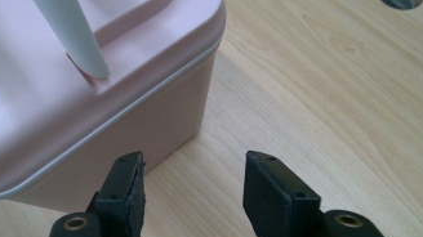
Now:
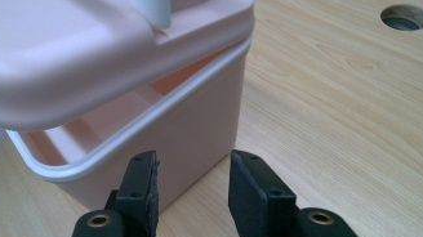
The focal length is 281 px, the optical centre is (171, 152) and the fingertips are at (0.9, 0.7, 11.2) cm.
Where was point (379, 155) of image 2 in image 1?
[341, 149]
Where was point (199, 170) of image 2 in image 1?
[160, 155]
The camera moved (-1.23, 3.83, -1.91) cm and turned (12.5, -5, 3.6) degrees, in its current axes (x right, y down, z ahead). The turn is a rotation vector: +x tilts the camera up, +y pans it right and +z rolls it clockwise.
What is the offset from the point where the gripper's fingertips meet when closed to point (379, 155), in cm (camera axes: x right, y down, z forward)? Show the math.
In image 1: (341, 149)
Lens distortion: small
With the camera's turn undone = (341, 149) rotated by (-12.5, 5, -3.6) degrees = (381, 200)
Shift in y = 200 - 155 = 45 px
Pixels from centre = 200 - 152 = 48 px
Depth = (focal length * move down - pixels from centre * move ahead) / shift = (281 * 3.83 - 48 * (-1.91)) / 45 = (1076.23 - (-91.68)) / 45 = 1167.91 / 45 = 26.0 cm
Right of the camera ~ 19.5 cm
Down from the camera ~ 0.2 cm
Offset = (right, down, depth) - fingertips = (19.5, 0.2, 26.0) - (0.9, 0.7, 11.2) = (18.6, -0.5, 14.8) cm
Between the fingers? no
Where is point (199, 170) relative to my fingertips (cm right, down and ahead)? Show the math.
In image 1: (160, 155)
Lens distortion: small
With the camera's turn undone = (160, 155) rotated by (-12.5, 5, -3.6) degrees = (187, 217)
Shift in y = 217 - 170 = 47 px
Pixels from centre = 217 - 152 = 65 px
Depth = (focal length * move down - pixels from centre * move ahead) / shift = (281 * 3.83 - 65 * (-1.91)) / 47 = (1076.23 - (-124.15)) / 47 = 1200.38 / 47 = 25.5 cm
Right of the camera = (x - centre x) * depth / focal length = (199 - 171) * 25.5 / 281 = 2.5 cm
Down from the camera = (y - centre y) * depth / focal length = (170 - 152) * 25.5 / 281 = 1.6 cm
Offset = (right, down, depth) - fingertips = (2.5, 1.6, 25.5) - (0.9, 0.7, 11.2) = (1.6, 0.9, 14.3) cm
Between the fingers? no
